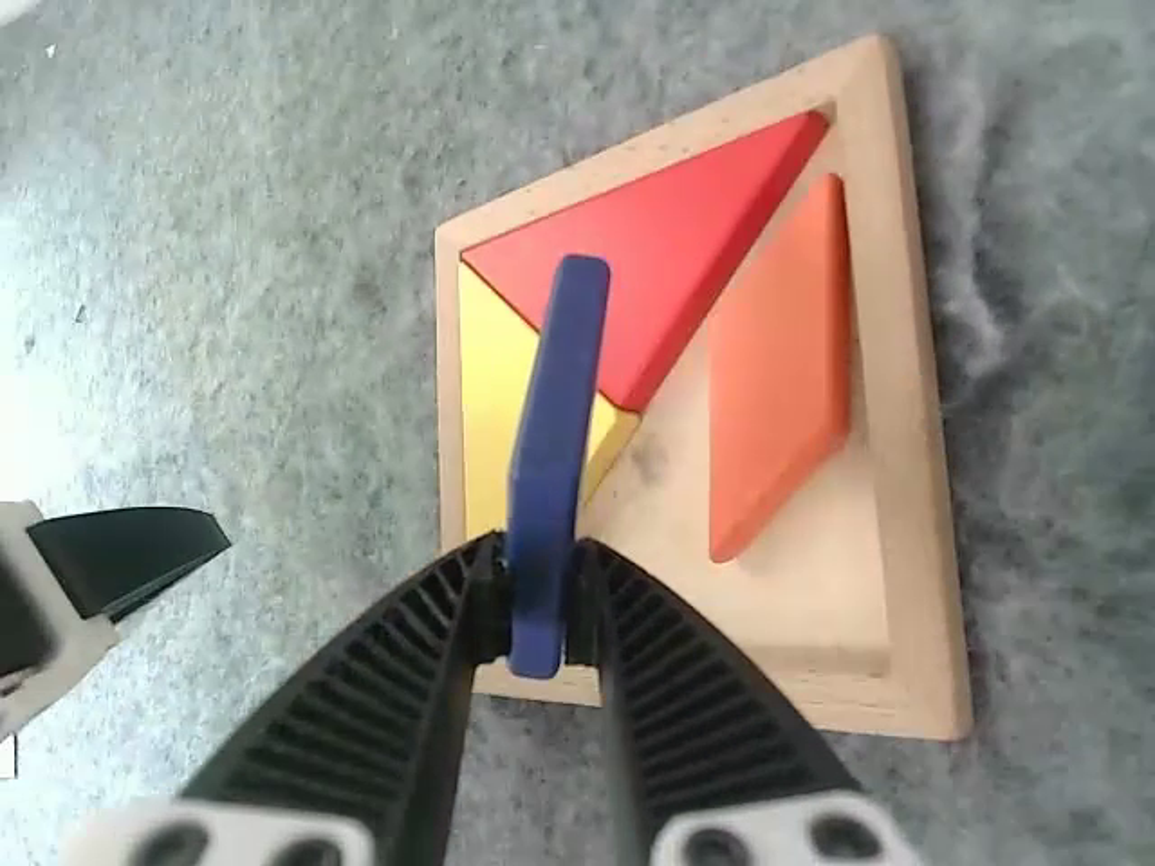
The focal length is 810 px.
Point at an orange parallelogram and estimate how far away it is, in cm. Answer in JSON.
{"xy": [782, 361], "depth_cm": 15.1}
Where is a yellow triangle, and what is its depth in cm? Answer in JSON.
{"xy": [482, 414], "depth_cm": 20.2}
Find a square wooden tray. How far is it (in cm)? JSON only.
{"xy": [910, 451], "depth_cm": 13.6}
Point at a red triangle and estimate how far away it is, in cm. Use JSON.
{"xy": [675, 244], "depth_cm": 16.8}
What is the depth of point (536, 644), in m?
0.121
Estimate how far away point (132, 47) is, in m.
0.392
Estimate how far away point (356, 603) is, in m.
0.244
